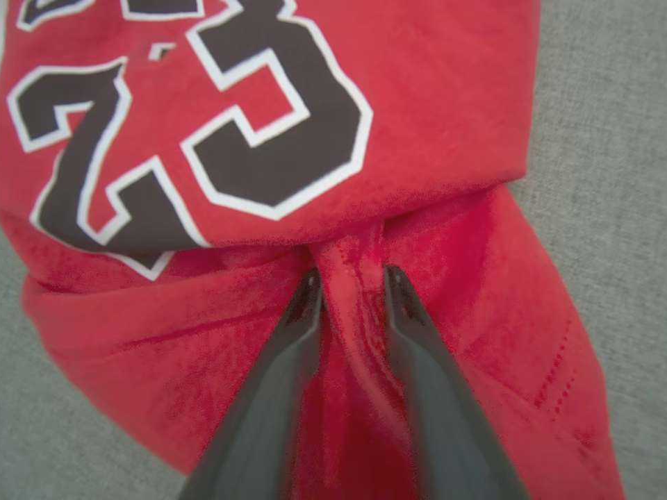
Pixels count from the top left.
how far away is the red jersey located at column 244, row 139 from the spot at column 595, row 146
[centimeters] Answer in JSON. Answer: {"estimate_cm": 11.9}
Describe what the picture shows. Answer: Two dark gripper fingers are reaching toward a crumpled red jersey with black, white-edged numbers, lying on a grey surface.
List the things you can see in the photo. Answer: Red jersey, gripper fingers, grey surface
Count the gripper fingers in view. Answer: Two
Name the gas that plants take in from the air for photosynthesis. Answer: Carbon dioxide
Tell me the distance from the viewpoint to the spot at column 595, row 146. [centimeters] Answer in JSON. Answer: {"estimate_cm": 11.7}
Depth order question: does the spot at column 598, row 89 come after the red jersey located at column 244, row 139 going away from the camera? Answer in JSON. Answer: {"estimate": true}
Please report the distance between the lens and the spot at column 162, row 111. [centimeters] Answer in JSON. Answer: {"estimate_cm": 8.4}
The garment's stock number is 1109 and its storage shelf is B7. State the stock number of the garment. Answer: 1109
